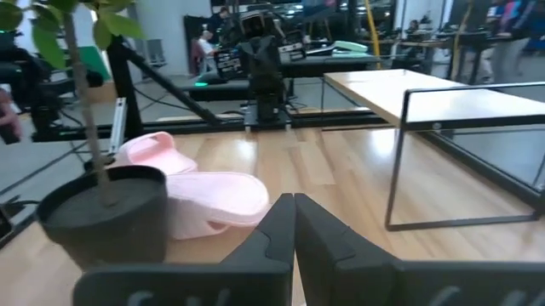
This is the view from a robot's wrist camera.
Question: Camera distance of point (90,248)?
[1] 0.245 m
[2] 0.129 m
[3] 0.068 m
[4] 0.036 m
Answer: 1

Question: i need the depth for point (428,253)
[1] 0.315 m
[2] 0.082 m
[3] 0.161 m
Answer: 1

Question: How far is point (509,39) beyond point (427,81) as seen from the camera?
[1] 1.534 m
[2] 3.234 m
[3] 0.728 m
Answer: 2

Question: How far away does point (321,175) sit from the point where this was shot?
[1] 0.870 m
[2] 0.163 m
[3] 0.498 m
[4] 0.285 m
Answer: 3

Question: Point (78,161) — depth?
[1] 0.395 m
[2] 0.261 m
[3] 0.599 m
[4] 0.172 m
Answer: 3

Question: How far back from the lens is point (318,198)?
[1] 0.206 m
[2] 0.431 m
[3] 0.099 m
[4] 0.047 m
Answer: 2

